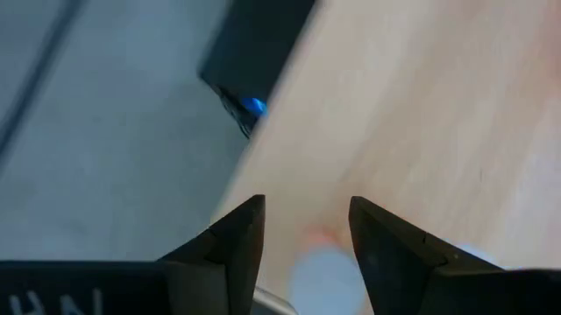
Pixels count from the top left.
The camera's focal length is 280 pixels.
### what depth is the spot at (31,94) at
117.8 cm

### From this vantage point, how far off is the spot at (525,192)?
14.9 cm

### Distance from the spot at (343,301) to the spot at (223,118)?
98.8 cm

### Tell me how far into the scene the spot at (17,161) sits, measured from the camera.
114.6 cm

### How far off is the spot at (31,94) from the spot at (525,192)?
159.8 cm

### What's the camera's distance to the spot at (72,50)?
118.4 cm

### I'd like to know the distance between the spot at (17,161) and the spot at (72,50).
50.9 cm

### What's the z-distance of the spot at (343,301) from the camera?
15.2 cm

